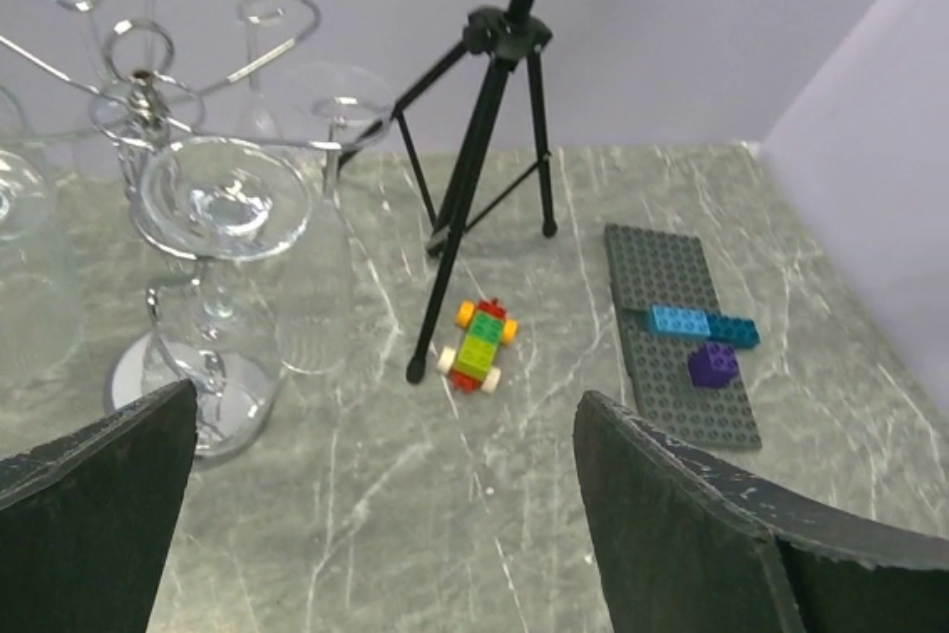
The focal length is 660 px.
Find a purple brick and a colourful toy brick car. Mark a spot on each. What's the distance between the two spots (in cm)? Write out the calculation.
Purple brick: at (712, 365), depth ~ 67.2 cm
Colourful toy brick car: at (471, 369), depth ~ 63.0 cm
Gap in the image plane ~ 25.2 cm
Depth gap = 67.2 - 63.0 = 4.2 cm
Total distance = sqrt(gap in the image plane**2 + depth gap**2) = sqrt(25.2**2 + 4.2**2) = 25.5 cm
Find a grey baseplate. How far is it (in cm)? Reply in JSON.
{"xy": [656, 268], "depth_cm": 78.8}
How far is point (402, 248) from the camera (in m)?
0.750
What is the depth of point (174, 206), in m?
0.272
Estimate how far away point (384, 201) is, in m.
0.785
